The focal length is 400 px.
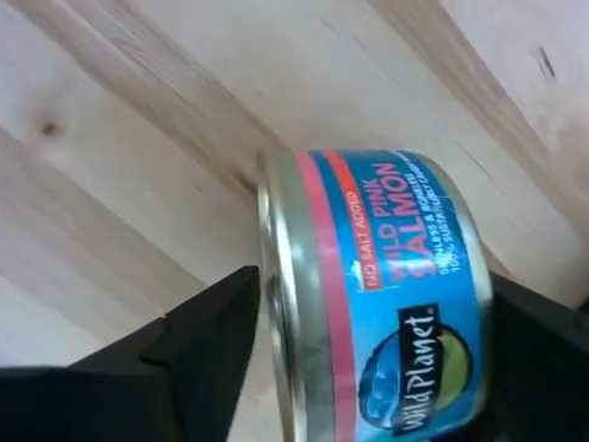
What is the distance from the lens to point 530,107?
0.470 feet

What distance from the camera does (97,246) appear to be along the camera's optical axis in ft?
0.488

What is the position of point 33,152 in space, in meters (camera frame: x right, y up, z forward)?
(-0.085, 0.022, 0.138)

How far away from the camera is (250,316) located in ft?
0.323

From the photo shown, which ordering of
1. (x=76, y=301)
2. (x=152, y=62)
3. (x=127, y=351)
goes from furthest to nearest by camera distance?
(x=76, y=301) > (x=152, y=62) > (x=127, y=351)

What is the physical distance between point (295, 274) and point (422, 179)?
36mm

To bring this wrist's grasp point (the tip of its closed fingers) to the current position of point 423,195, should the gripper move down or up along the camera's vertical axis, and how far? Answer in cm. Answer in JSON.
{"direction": "up", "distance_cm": 2.3}

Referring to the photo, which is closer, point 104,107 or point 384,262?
point 384,262

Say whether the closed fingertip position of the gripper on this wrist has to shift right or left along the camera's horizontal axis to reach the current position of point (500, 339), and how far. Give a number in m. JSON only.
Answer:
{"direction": "right", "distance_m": 0.023}

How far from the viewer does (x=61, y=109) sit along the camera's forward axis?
0.135 m

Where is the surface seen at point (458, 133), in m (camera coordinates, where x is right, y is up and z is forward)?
(0.062, 0.033, 0.145)

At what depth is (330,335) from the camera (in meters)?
0.074

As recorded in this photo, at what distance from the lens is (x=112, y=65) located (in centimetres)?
13.2

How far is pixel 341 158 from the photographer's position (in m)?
0.092

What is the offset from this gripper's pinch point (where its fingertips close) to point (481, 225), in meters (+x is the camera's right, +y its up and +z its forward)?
(0.056, 0.016, 0.048)

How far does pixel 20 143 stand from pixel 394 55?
0.128 meters

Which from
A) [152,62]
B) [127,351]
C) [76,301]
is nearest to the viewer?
[127,351]

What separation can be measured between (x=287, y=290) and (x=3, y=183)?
11.8 centimetres

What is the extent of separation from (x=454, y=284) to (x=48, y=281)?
14.2 cm

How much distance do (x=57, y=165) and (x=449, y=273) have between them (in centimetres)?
13.0

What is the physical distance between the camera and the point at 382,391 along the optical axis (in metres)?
0.077

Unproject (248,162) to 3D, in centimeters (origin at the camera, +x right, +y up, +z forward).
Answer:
(-1.6, 2.1, 14.3)

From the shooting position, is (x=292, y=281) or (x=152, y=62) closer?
(x=292, y=281)

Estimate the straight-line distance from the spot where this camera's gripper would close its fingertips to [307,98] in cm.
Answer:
6.9

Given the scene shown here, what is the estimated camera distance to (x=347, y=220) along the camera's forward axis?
7.9 cm

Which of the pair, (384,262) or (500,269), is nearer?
(384,262)

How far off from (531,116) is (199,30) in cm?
12.4
